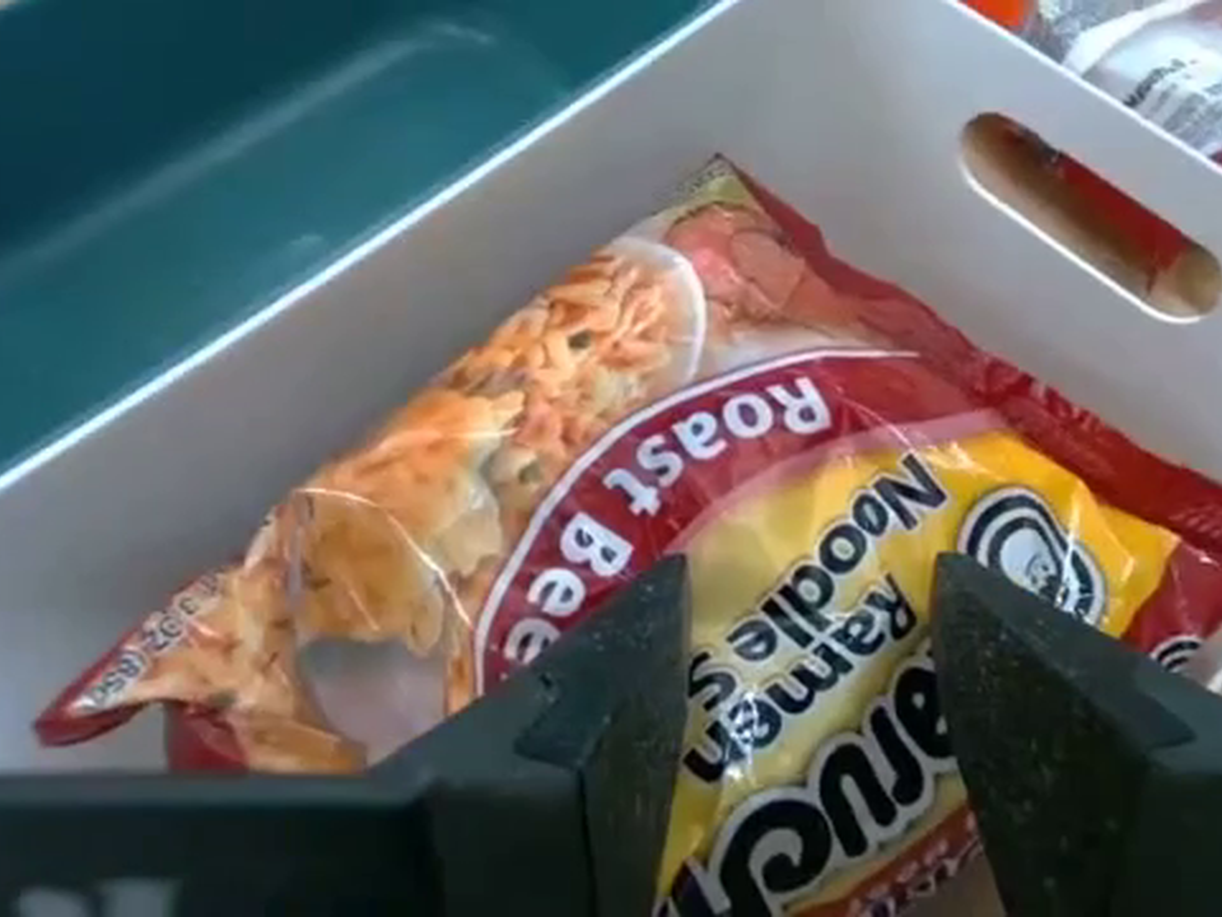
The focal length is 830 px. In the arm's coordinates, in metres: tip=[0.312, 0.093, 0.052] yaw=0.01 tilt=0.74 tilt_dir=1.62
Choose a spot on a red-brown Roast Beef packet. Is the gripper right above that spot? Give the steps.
Red-brown Roast Beef packet: pixel (681, 510)
Spot straight below the gripper: (810, 606)
Offset right in the picture ~ -0.018 m
Offset up in the picture ~ 0.013 m
Picture right, in the arm's axes = (cos(yaw), sin(yaw)) = (cos(0.01), sin(0.01)) = (1.000, 0.010)
Picture up, in the arm's axes = (-sin(yaw), cos(yaw)) = (-0.010, 1.000)
Move = offset right * picture right + offset up * picture up = -0.018 * (1.000, 0.010) + 0.013 * (-0.010, 1.000) = (-0.018, 0.013) m
Target = tip + move = (0.312, 0.093) + (-0.018, 0.013) = (0.294, 0.106) m
Distance to move = sqrt((-0.018)**2 + 0.013**2) = 0.022 m
Lined up (within 0.02 m)? 0.022 >= 0.02, so no
